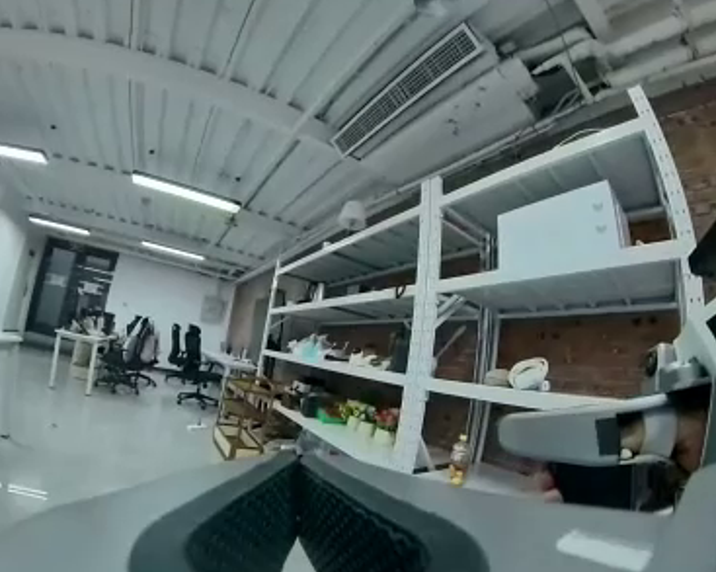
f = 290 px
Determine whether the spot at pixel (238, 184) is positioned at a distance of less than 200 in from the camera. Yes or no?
Yes

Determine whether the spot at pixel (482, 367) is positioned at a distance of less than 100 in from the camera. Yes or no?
Yes

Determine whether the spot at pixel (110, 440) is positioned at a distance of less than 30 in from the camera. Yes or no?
No

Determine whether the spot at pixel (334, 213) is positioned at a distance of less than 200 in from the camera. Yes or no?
Yes

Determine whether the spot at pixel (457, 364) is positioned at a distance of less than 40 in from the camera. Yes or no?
No

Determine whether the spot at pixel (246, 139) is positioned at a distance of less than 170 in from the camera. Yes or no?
Yes

